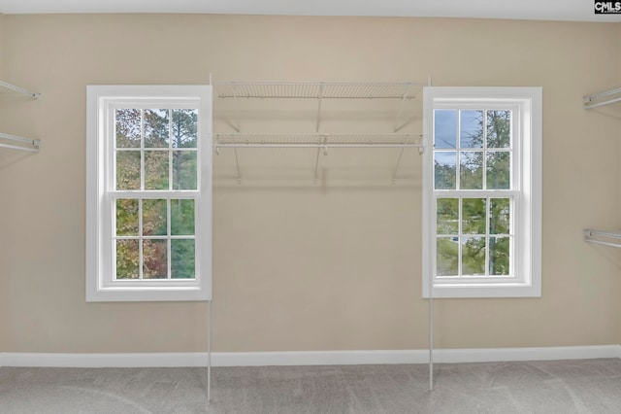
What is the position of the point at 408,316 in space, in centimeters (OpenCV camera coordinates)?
(72, 80, 283)

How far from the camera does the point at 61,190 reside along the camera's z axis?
9.04ft

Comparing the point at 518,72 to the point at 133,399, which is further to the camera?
the point at 518,72

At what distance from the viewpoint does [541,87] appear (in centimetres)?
284

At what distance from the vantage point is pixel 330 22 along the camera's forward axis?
2.79 metres

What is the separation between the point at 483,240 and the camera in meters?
2.97

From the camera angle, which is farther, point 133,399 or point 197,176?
point 197,176

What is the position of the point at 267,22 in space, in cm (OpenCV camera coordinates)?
(-31, -132, 278)

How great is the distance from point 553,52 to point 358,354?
2.63 metres

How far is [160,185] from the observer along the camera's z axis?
2879mm

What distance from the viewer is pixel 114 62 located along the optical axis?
2.75m

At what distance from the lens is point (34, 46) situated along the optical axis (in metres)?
2.74

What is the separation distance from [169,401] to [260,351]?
691 millimetres

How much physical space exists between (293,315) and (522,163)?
204 centimetres

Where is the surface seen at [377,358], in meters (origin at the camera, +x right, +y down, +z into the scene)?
(0.49, 1.09, 2.81)

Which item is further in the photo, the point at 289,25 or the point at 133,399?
the point at 289,25

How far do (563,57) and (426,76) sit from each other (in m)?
1.04

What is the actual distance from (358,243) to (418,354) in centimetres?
91

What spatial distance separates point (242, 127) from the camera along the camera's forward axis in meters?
2.78

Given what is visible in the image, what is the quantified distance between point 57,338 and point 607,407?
3578 mm

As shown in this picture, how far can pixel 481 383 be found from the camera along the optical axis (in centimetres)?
253
